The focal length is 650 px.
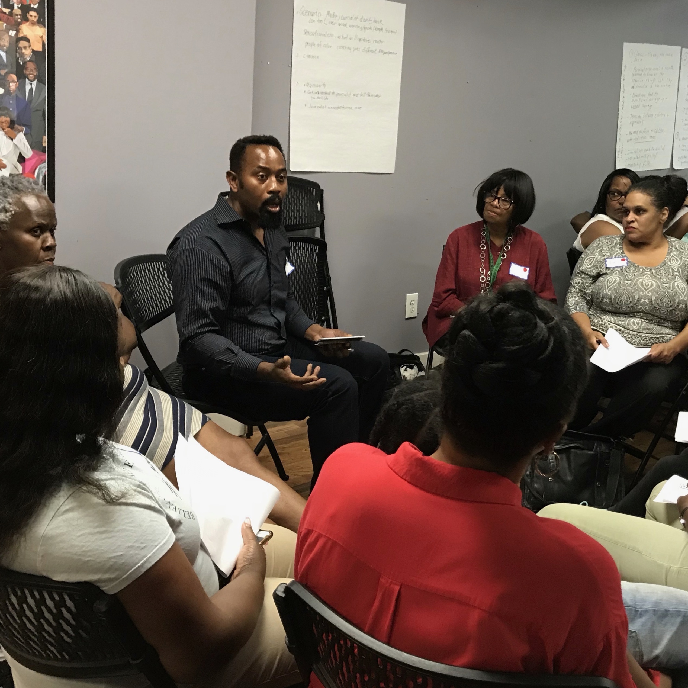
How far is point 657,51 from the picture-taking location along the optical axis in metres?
4.54

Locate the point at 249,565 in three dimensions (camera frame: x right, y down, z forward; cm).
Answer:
(-18, 42, 123)

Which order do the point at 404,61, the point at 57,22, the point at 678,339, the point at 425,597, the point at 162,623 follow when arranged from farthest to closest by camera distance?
the point at 404,61
the point at 678,339
the point at 57,22
the point at 162,623
the point at 425,597

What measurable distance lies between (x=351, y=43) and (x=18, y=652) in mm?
2906

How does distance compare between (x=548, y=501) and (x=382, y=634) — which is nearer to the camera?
(x=382, y=634)

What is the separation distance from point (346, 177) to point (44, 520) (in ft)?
8.94

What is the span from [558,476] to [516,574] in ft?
5.59

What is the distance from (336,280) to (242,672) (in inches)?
98.3

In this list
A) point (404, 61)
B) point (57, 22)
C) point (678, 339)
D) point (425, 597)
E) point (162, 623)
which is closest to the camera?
point (425, 597)

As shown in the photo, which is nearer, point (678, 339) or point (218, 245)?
point (218, 245)

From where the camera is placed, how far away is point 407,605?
0.79m

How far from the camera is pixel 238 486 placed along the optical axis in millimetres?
1403

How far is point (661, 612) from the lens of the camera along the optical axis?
121 centimetres

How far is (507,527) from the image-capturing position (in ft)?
2.55

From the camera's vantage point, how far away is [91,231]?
2.52 meters

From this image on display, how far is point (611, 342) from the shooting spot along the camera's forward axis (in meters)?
2.79

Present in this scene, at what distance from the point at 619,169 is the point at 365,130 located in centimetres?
161

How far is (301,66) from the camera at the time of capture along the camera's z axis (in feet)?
9.90

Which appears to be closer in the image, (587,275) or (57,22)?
(57,22)

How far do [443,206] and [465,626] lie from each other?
129 inches

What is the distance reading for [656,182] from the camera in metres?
2.89

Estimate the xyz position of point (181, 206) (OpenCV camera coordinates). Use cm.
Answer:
(-67, -57, 271)

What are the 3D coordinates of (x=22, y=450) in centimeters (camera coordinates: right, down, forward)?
(-43, 14, 88)
